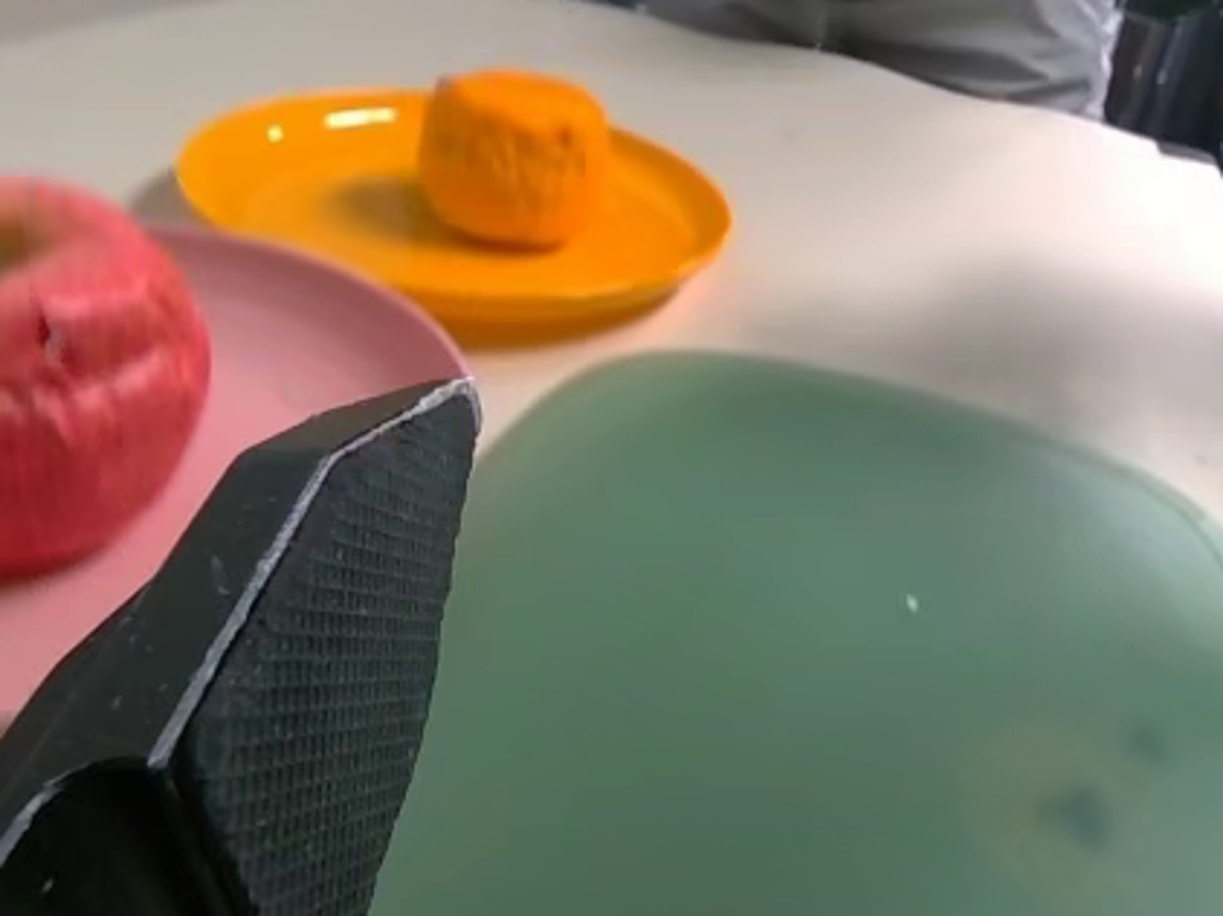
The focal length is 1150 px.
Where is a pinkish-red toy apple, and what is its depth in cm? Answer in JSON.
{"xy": [27, 343], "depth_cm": 20.3}
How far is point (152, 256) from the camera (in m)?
0.235
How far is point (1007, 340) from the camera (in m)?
0.431
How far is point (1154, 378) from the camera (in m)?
0.422
